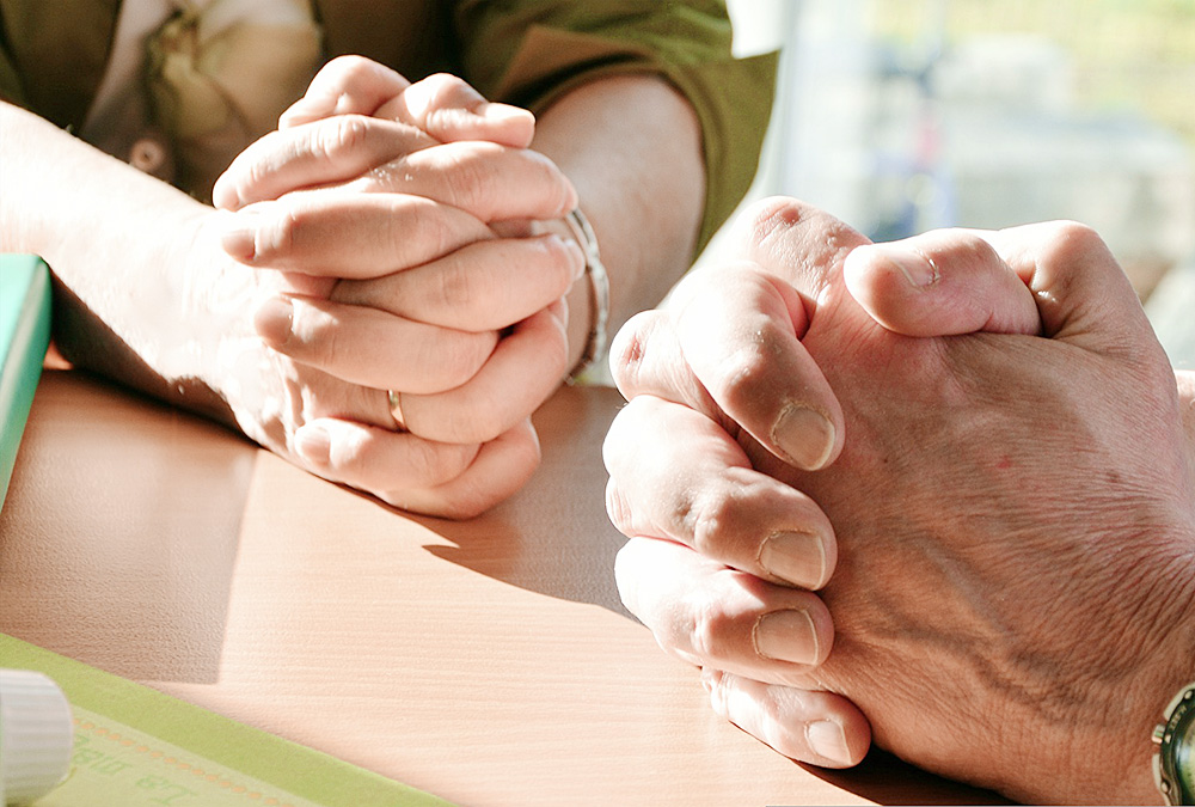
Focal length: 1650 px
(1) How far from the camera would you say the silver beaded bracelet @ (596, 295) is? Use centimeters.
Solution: 46.1
